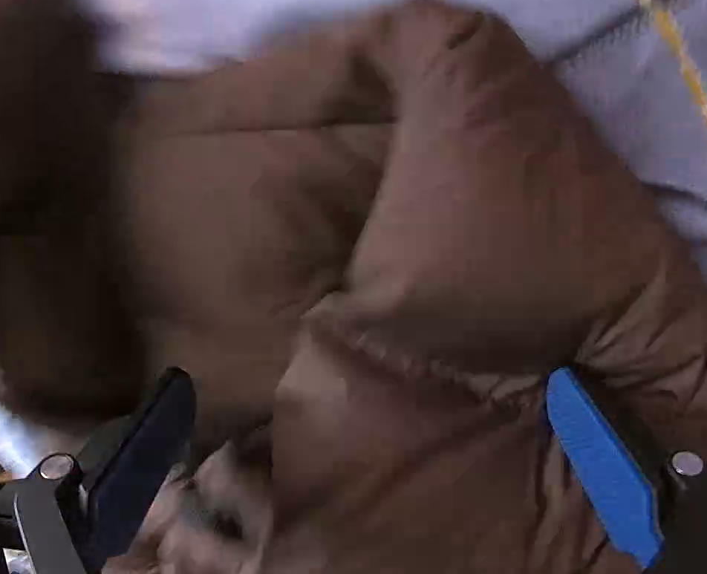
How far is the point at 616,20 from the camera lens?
0.120m

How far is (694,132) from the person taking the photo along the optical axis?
0.402ft

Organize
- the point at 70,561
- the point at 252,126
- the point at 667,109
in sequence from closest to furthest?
the point at 70,561, the point at 667,109, the point at 252,126

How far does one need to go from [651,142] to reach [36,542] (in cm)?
19.8

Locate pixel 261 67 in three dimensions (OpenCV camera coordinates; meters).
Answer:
(-0.035, -0.081, 0.154)

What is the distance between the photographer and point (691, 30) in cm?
10.8

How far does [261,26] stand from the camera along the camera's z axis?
0.177m

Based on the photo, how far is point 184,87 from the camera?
17.8cm

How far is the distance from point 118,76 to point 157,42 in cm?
3.0

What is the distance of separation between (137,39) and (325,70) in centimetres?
14.6

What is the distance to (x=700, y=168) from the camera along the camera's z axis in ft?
0.413

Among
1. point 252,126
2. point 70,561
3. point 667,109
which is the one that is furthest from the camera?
point 252,126

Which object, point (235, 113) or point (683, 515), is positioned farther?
point (235, 113)

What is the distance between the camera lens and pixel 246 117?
16.1 centimetres

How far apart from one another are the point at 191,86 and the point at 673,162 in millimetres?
196

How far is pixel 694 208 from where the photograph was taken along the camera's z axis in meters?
0.131

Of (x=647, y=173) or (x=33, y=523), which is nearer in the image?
(x=33, y=523)

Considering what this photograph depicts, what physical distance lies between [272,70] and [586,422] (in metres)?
0.150

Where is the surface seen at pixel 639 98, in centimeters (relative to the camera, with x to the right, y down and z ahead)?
(10.1, -6.4, 12.7)

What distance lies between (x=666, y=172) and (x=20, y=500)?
0.203m

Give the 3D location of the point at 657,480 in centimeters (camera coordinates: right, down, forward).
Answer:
(5.5, 3.7, 6.5)

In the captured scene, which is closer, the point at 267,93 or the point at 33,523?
the point at 33,523

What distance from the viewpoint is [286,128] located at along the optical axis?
158mm
